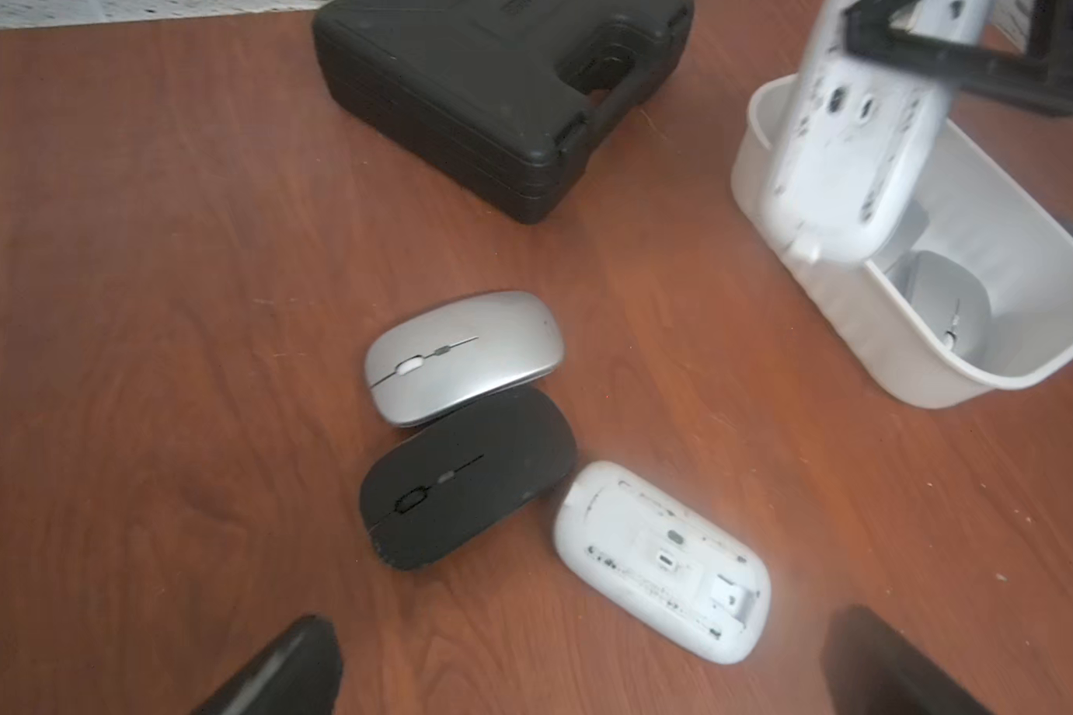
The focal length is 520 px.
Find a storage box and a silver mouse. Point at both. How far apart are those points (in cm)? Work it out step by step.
Storage box: at (991, 231), depth ≈ 38.7 cm
Silver mouse: at (483, 344), depth ≈ 29.1 cm
Offset in the image plane ≈ 36.5 cm
Depth offset = 38.7 − 29.1 = 9.6 cm
Straight-line distance = √(offset in the image plane² + depth offset²) = √(36.5² + 9.6²) = 37.7 cm
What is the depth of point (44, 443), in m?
0.26
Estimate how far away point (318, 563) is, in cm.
25.1
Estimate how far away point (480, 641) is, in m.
0.25
